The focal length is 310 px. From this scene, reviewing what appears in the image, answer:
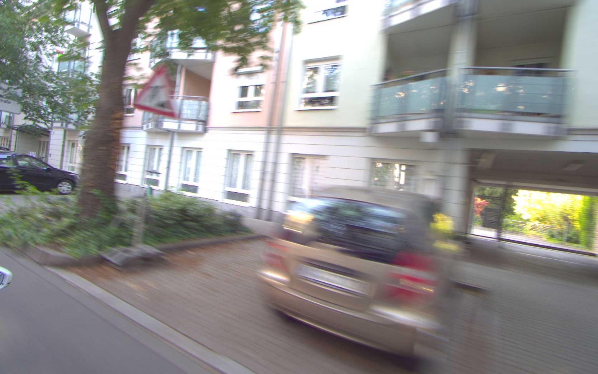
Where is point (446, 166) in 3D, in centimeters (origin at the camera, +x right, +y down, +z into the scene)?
(369, -71, 778)

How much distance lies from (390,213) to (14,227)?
653cm

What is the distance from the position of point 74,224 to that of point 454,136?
27.0ft

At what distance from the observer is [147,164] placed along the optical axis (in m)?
15.1

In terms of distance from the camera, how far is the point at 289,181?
10.6 metres

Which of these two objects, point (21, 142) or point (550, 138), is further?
point (21, 142)

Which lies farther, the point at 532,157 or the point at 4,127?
the point at 4,127

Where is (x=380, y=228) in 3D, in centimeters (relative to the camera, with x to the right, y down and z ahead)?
(72, 29, 276)

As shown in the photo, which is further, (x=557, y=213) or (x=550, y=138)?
(x=557, y=213)

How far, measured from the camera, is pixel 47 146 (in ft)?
81.3

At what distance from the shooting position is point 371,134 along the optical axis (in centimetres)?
861

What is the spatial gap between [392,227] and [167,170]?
13150 mm

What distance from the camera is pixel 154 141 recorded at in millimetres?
14621

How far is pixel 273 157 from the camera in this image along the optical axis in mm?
10806

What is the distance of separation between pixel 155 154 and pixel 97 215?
10.9 meters

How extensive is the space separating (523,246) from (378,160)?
461 inches

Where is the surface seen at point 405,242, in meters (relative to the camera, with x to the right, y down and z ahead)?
(0.86, 0.37, 2.51)

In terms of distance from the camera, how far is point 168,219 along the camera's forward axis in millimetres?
6166

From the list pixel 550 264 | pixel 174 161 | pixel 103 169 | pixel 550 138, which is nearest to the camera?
pixel 103 169

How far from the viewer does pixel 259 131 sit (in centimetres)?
1111

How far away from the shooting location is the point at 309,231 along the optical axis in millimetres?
3293

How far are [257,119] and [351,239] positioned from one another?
30.2ft

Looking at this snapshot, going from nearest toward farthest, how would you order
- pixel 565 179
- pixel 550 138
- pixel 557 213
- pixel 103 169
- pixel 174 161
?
1. pixel 103 169
2. pixel 550 138
3. pixel 565 179
4. pixel 174 161
5. pixel 557 213
